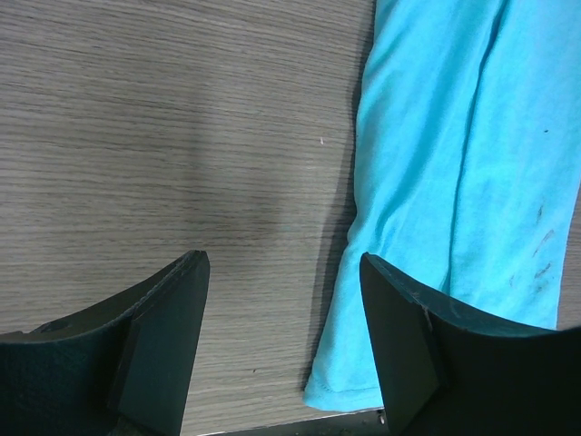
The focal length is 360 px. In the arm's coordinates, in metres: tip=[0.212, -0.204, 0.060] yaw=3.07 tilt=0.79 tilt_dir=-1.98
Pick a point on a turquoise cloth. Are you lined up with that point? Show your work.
Turquoise cloth: at (468, 144)
Spot straight below the gripper: (256, 242)
Error right in the image ≈ 0.129 m
Error up in the image ≈ 0.054 m
Image right, in the arm's axes = (cos(yaw), sin(yaw)) = (cos(3.07), sin(3.07)) = (-0.997, 0.072)
Image up, in the arm's axes = (-sin(yaw), cos(yaw)) = (-0.072, -0.997)
Move = error right × image right + error up × image up = 0.129 × (-0.997, 0.072) + 0.054 × (-0.072, -0.997) = (-0.133, -0.045) m
Goal = tip + move = (0.212, -0.204) + (-0.133, -0.045) = (0.079, -0.249) m
Length of the move = √((-0.133)² + (-0.045)²) = 0.140 m
Lined up (within 0.02 m)? 0.140 ≥ 0.02, so no
